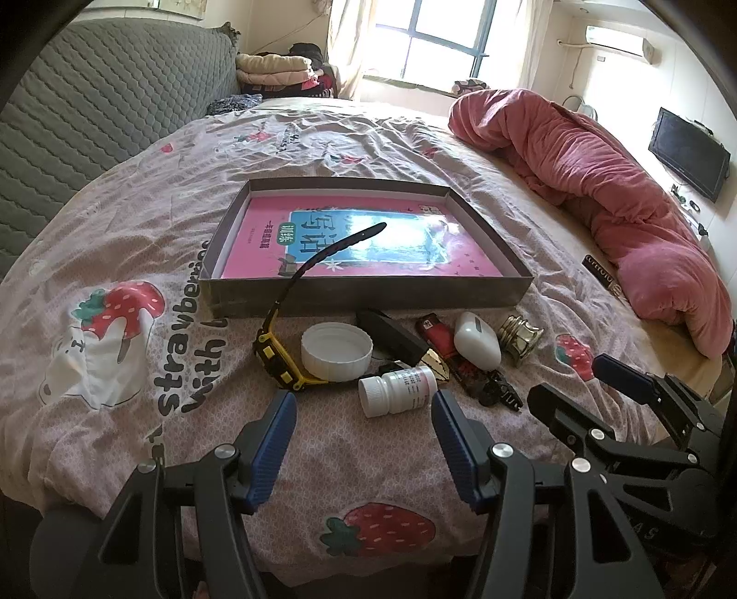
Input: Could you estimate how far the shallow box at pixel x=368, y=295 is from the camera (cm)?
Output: It's about 22.2cm away.
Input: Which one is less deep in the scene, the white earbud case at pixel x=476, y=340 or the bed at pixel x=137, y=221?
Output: That would be the white earbud case.
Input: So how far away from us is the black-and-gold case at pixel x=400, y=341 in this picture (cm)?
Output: 20.8cm or so.
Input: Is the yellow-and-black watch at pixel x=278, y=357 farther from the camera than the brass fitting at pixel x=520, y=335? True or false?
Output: False
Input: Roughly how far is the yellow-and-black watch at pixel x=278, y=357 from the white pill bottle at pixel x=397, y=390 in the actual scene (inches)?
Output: I get 2.9in.
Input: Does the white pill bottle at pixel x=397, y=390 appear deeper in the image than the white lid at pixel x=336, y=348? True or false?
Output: False
